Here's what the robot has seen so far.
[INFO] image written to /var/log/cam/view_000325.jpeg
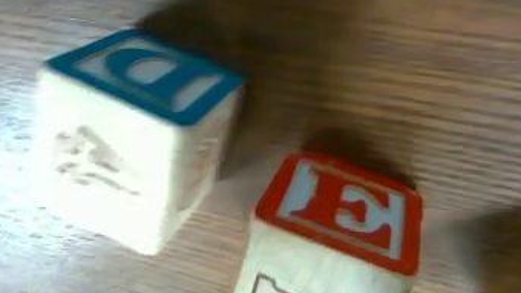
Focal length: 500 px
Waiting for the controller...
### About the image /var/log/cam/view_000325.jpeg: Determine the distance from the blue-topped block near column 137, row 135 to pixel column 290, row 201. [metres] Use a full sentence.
distance from the blue-topped block near column 137, row 135 to pixel column 290, row 201 is roughly 0.031 meters

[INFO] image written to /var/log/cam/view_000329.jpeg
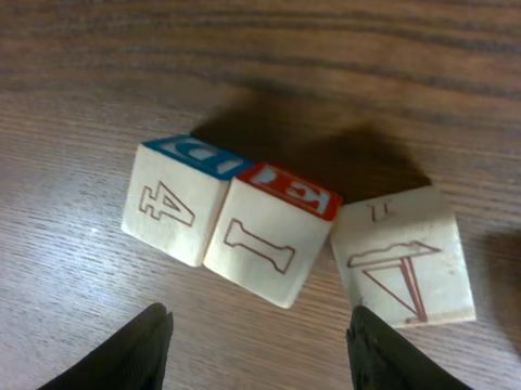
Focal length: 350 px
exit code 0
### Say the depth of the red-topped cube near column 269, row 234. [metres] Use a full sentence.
The estimated depth of the red-topped cube near column 269, row 234 from the camera is 0.098 meters.

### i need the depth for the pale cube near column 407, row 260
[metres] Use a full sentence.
The depth of the pale cube near column 407, row 260 is 0.090 meters.

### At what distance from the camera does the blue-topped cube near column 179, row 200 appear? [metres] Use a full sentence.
The blue-topped cube near column 179, row 200 has a depth from the camera of 0.104 meters.

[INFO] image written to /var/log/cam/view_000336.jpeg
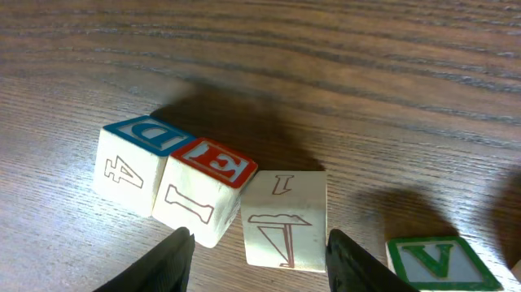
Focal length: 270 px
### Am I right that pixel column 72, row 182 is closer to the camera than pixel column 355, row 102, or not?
Nope

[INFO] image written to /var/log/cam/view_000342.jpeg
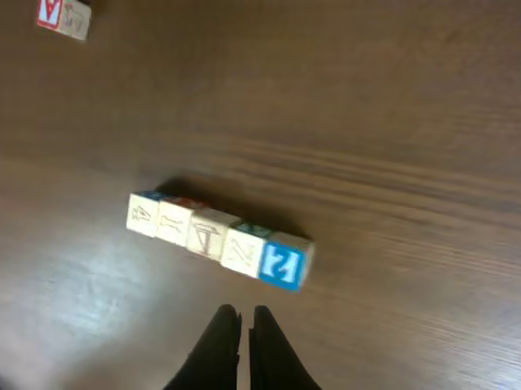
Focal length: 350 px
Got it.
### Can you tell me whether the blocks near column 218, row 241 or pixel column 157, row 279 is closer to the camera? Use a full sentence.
The nearer to the camera, of the blocks near column 218, row 241 and pixel column 157, row 279, is the blocks near column 218, row 241.

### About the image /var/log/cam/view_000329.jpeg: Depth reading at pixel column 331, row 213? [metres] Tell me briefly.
Pixel column 331, row 213 sits 0.098 meters from the camera.

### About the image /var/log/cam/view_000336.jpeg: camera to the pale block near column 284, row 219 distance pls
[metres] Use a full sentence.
The pale block near column 284, row 219 lies at roughly 0.095 meters from the camera.

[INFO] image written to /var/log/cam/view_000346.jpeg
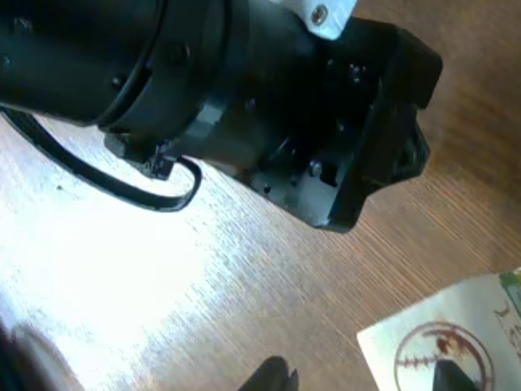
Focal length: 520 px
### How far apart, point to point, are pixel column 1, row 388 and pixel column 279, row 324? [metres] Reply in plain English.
Straight-line distance, pixel column 1, row 388 to pixel column 279, row 324: 0.221 meters.

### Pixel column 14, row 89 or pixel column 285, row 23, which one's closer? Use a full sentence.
Of pixel column 285, row 23 and pixel column 14, row 89, the lower depth value goes to pixel column 14, row 89.

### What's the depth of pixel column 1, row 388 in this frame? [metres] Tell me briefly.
The depth of pixel column 1, row 388 is 0.397 meters.

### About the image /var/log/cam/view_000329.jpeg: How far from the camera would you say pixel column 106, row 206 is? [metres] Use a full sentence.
Pixel column 106, row 206 lies at roughly 0.151 meters from the camera.

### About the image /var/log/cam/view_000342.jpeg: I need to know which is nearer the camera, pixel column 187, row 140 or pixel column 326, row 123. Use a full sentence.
Of pixel column 187, row 140 and pixel column 326, row 123, the shallower in depth is pixel column 326, row 123.

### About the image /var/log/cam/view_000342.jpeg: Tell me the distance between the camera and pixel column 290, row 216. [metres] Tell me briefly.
The depth of pixel column 290, row 216 is 0.269 meters.

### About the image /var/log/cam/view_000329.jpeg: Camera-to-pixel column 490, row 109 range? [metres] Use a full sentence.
The distance from the camera to pixel column 490, row 109 is 0.102 meters.

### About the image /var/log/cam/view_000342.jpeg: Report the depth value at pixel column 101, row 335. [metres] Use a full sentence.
Along the camera's viewing axis, pixel column 101, row 335 is 0.348 meters out.

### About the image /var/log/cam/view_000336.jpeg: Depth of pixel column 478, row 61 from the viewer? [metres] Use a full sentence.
The camera is separated from pixel column 478, row 61 by 0.092 meters.

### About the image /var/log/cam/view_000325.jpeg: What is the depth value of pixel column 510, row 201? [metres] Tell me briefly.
Pixel column 510, row 201 is at a depth of 0.102 meters.

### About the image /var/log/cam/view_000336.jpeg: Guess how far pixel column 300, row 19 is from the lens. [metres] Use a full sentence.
Seen from the camera, pixel column 300, row 19 lies at a depth of 0.103 meters.

